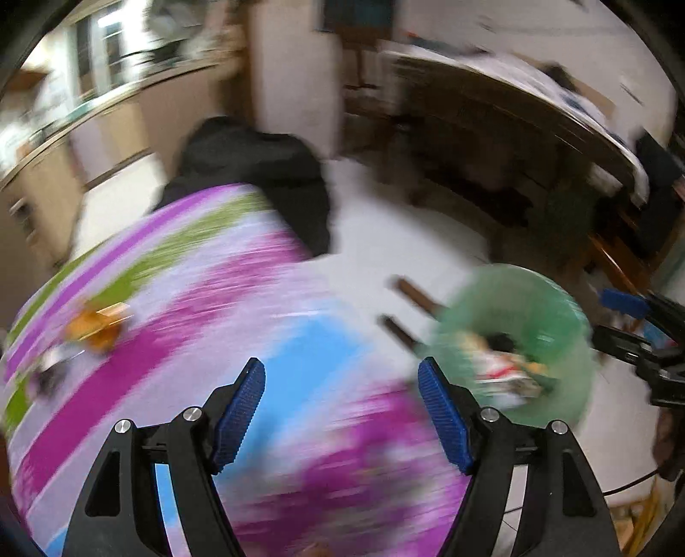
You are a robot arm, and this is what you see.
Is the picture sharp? No, most of it is blurry.
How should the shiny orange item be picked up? Grip it gently from the sides.
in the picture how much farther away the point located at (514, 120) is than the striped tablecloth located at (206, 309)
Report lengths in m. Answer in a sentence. My estimate is 0.302 m.
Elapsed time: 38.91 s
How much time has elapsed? 38.91 s have elapsed.
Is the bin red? No, it's pale green.
